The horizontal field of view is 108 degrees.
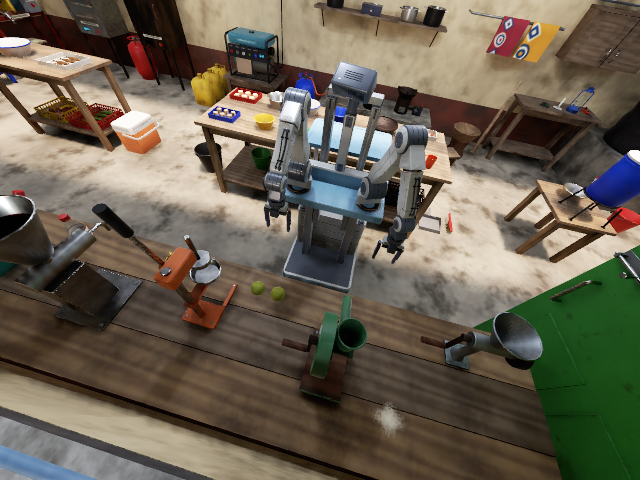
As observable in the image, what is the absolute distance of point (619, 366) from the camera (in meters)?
0.868

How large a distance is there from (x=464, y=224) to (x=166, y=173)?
3.525 m

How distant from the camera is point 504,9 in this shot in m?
2.782

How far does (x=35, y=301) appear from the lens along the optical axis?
98.2 centimetres

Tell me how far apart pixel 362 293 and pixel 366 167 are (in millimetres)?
1085

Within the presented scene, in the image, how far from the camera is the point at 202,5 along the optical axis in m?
3.440

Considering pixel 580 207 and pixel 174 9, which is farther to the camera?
pixel 174 9

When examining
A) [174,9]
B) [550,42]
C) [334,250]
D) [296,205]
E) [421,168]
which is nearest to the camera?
[421,168]

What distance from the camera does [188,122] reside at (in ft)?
11.235

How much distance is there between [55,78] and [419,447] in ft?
12.805

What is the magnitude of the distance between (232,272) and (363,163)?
86.1 cm

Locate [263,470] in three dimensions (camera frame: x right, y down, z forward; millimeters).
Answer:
(-141, 575, 580)

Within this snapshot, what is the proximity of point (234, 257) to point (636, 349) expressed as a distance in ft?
7.618

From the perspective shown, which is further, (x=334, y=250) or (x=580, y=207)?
(x=580, y=207)

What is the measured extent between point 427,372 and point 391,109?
12.188 ft

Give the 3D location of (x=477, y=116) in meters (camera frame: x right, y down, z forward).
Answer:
(2.485, -1.949, 3.670)

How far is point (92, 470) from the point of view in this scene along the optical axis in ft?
1.224

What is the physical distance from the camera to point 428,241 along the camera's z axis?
8.176ft

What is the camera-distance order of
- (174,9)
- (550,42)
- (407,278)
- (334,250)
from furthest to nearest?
1. (174,9)
2. (550,42)
3. (407,278)
4. (334,250)

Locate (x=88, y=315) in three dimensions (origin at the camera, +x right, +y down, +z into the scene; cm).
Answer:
(-95.4, 31.1, 95.9)

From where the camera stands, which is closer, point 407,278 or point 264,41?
point 407,278

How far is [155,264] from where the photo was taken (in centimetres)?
114.0

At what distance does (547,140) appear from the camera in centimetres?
369.0
